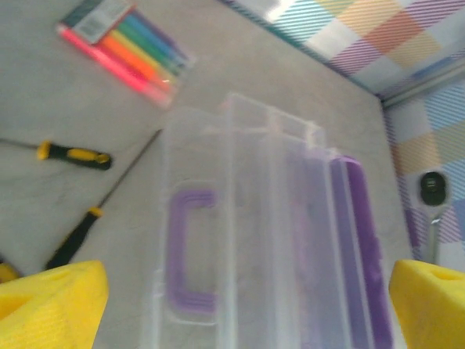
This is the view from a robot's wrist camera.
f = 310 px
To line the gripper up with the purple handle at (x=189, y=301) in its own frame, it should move 5.9cm left and 19.3cm down.
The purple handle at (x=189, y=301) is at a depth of 31.2cm.
